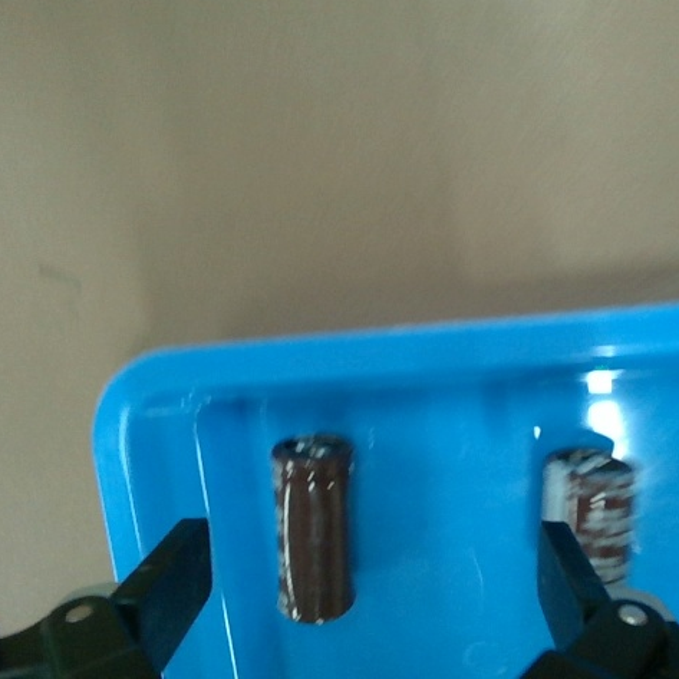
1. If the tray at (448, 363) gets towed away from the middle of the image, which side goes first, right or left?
right
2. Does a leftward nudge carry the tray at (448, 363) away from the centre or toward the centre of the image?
toward the centre
